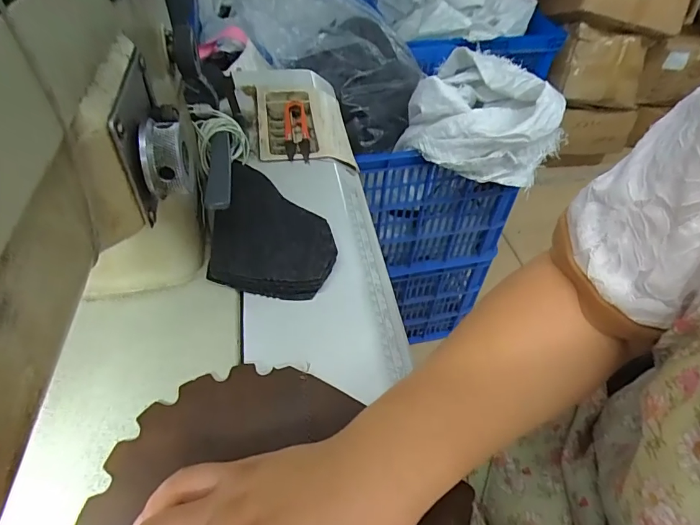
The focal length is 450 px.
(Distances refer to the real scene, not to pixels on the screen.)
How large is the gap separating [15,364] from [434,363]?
19.8 centimetres

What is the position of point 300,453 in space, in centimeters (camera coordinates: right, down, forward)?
(-2.5, 9.8, 23.3)

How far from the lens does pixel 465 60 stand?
0.880 meters

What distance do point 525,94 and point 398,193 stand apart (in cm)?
26.2

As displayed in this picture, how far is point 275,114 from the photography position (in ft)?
1.759

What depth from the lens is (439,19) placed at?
4.105ft

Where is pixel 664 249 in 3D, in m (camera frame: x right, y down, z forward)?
(0.156, -0.006, 0.224)

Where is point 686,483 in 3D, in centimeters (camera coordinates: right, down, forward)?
(13.5, 8.8, 18.1)

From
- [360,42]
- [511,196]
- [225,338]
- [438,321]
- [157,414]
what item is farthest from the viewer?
[438,321]

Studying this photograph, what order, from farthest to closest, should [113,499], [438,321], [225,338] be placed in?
[438,321]
[225,338]
[113,499]

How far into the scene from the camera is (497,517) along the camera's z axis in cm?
37.8

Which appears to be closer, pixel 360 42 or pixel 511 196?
pixel 360 42

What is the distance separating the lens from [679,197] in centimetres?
21.2

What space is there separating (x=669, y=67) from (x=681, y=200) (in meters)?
1.700

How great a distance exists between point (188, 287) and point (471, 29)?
117.4cm

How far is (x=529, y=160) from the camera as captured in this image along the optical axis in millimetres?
725

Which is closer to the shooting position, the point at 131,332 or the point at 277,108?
the point at 131,332

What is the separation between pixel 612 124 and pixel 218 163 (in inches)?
58.58

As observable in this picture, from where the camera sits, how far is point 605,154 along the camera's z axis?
1539 millimetres

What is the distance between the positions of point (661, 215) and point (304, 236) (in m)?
0.237

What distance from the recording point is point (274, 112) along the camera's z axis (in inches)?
21.08

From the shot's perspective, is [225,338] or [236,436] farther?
[225,338]

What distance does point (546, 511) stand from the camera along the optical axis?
1.202 feet
